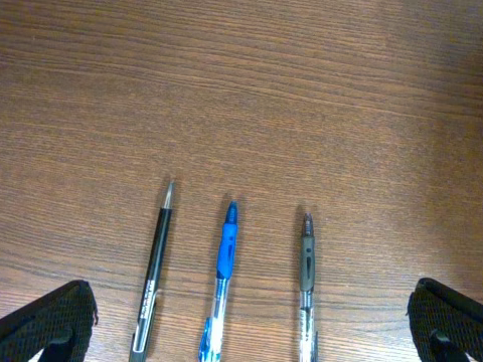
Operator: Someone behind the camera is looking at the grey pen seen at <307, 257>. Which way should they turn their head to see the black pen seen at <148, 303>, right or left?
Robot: Left.
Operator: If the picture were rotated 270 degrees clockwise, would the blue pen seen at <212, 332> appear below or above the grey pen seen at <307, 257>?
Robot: Below.
